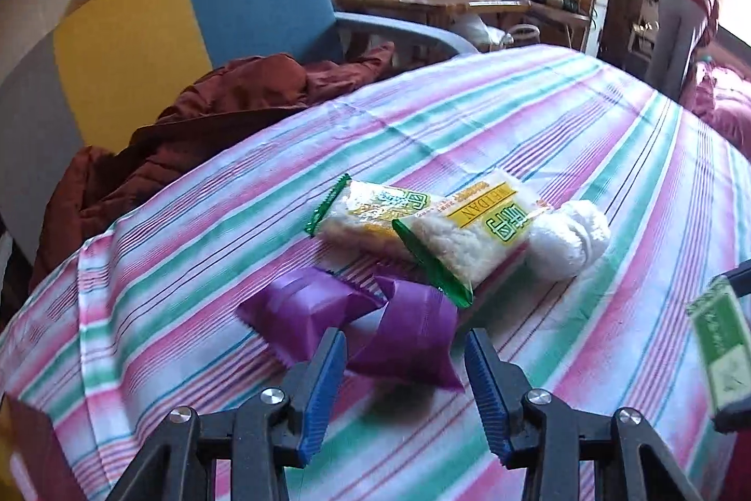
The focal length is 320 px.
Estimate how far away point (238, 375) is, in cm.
15.3
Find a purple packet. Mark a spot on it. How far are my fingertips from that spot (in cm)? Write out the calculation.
Where the fingertips would meet: pixel (404, 333), depth ≈ 13.1 cm
Purple packet: pixel (410, 343), depth ≈ 13.9 cm
Ahead = object depth − fingertip depth = 13.9 − 13.1 = 0.8 cm
Right of the fingertips ≈ 0.3 cm
Down from the fingertips ≈ 0.7 cm
Total distance = √(ahead² + right² + down²) = √(0.8² + 0.3² + 0.7²) = 1.1 cm
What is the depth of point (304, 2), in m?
0.636
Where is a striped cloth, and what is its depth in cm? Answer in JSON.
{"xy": [173, 261], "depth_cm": 20.2}
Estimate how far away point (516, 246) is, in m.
0.172
